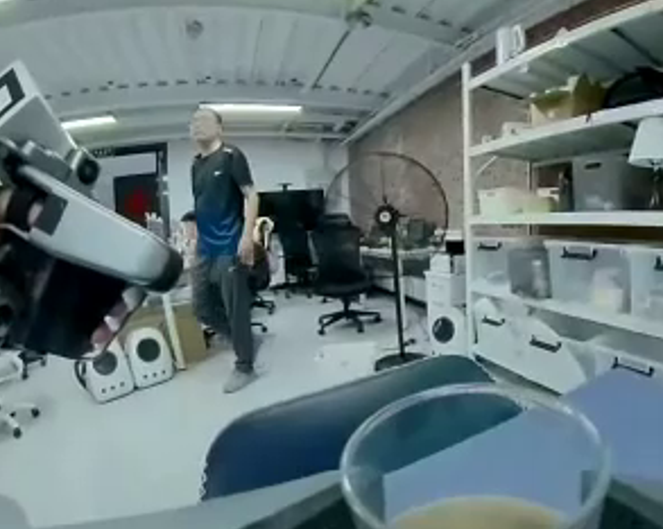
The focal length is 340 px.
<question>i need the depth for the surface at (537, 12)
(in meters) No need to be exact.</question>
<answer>1.80 m</answer>
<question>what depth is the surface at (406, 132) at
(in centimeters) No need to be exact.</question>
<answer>394 cm</answer>
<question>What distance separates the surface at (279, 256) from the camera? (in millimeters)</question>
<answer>5391 mm</answer>
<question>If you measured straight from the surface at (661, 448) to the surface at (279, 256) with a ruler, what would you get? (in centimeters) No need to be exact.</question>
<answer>534 cm</answer>
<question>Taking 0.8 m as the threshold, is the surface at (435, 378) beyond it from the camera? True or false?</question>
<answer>false</answer>
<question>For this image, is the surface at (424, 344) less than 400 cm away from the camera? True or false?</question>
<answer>true</answer>
